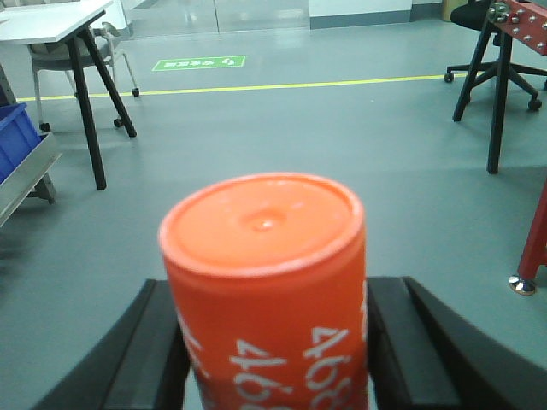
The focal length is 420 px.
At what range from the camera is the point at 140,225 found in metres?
1.783

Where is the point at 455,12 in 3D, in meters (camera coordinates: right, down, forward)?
(1.039, -1.023, 2.443)

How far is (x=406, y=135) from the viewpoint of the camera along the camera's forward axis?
2.240m

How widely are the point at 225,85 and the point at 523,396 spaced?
3128 millimetres

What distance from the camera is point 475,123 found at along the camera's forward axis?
2.279 m

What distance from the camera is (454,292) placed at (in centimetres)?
135.6

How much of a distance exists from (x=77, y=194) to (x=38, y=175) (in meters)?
0.378

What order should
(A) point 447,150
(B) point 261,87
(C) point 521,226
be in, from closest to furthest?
1. (C) point 521,226
2. (A) point 447,150
3. (B) point 261,87

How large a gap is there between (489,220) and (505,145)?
2.052ft

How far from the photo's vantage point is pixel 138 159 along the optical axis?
2262 millimetres

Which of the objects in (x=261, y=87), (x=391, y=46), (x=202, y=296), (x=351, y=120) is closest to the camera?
(x=202, y=296)

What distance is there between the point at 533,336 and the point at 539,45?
33.03 inches

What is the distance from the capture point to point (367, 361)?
0.093 meters

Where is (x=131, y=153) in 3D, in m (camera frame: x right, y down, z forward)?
(-0.779, -0.206, 2.325)

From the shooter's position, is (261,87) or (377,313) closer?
(377,313)

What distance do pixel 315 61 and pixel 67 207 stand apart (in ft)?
7.110

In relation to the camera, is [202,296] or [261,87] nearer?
[202,296]

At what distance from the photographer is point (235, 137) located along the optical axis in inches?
93.44

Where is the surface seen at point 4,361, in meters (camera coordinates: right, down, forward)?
(-0.810, 0.517, 1.281)

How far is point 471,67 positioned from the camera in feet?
7.081

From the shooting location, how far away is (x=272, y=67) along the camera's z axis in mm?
3290

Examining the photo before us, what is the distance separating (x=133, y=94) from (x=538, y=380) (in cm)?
321.8
